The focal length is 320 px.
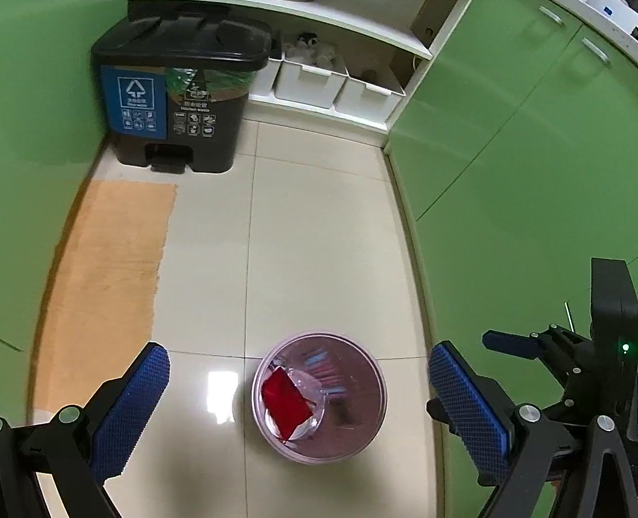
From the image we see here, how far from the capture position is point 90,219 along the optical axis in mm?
640

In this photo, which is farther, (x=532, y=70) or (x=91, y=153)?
(x=91, y=153)

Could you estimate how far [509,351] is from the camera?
227mm

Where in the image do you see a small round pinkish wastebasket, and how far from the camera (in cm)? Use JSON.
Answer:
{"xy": [371, 418], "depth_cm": 47.1}

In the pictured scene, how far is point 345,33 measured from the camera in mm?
954

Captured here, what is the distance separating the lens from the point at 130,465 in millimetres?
436

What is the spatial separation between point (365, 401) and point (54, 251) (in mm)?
736

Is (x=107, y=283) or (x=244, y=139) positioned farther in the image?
(x=244, y=139)

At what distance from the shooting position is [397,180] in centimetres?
101.9

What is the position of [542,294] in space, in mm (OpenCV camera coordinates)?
(402, 63, 460)

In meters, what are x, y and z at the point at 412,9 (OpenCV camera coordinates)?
(0.363, -0.917, 0.858)

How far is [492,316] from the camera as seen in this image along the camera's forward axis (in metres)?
0.577

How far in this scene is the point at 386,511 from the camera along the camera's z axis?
53.9cm

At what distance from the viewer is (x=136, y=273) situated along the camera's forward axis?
2.060ft

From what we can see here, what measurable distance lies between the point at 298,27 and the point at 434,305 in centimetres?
103.5

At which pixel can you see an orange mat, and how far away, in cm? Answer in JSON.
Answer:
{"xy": [107, 272], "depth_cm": 60.2}

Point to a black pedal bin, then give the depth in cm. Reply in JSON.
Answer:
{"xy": [184, 92], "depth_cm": 57.6}

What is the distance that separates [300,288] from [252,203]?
267 millimetres

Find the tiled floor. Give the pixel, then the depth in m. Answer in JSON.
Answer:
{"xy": [322, 231], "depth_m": 0.853}

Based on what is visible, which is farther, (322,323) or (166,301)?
(322,323)

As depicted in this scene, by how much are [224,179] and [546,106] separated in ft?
2.674
